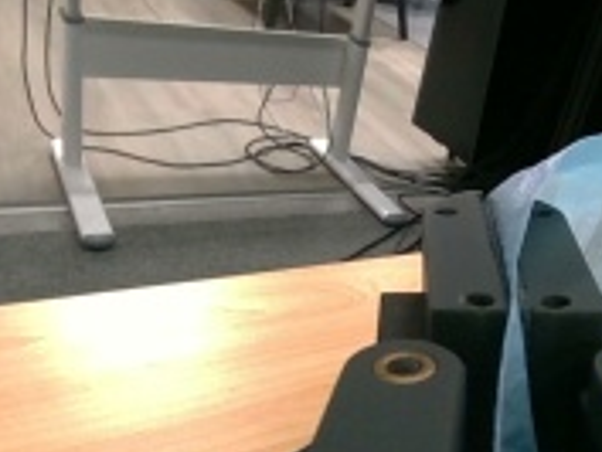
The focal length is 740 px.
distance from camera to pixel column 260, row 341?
About 19.2 in.
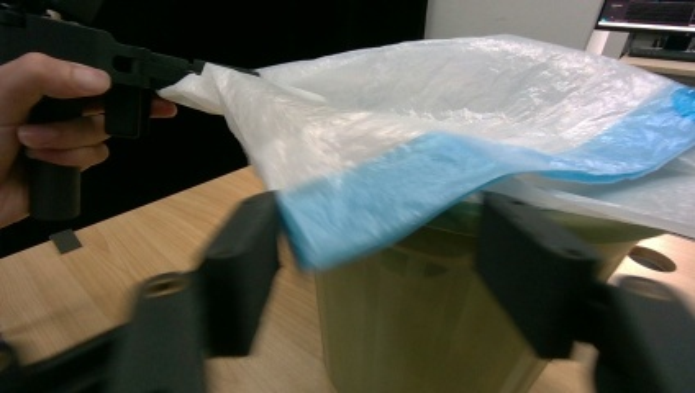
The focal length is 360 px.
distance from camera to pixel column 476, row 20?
About 65.6 in.
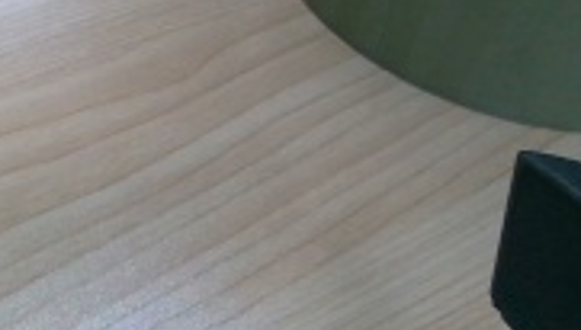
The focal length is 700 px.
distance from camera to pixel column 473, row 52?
About 7.4 in.
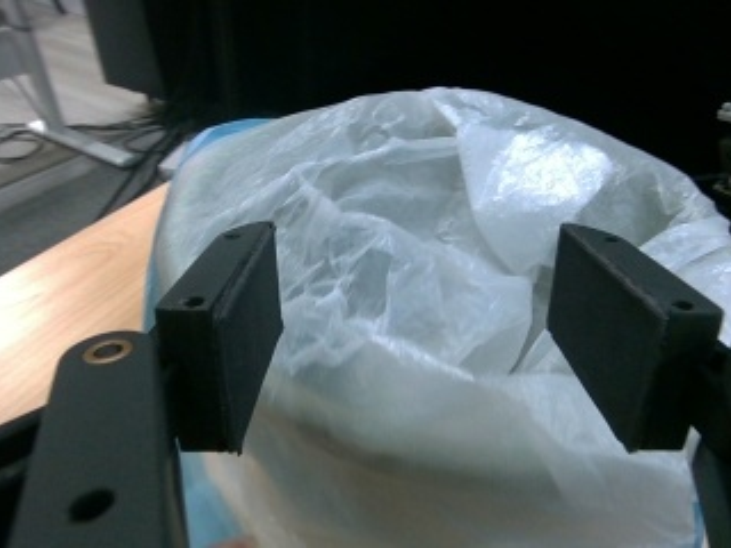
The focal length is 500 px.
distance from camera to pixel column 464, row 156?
About 8.2 in.
